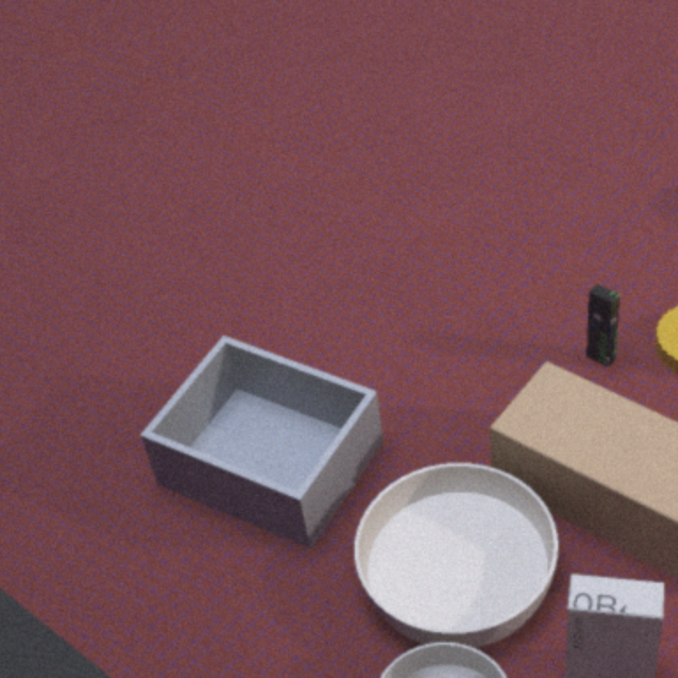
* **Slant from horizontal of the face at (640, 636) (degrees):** 90°
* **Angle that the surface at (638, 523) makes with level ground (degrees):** 90°
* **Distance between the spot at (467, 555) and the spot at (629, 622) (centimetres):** 13.3 centimeters
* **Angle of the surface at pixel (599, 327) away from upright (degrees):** 0°
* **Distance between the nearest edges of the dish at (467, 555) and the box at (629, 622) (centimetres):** 2.3 centimeters
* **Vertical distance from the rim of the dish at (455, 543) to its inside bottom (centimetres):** 2.1 centimeters
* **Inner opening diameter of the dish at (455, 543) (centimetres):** 11.1 centimeters
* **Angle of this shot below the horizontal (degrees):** 46°
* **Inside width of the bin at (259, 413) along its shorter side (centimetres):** 8.0 centimeters
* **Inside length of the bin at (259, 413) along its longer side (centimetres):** 10.2 centimeters
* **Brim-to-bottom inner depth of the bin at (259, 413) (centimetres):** 4.4 centimeters
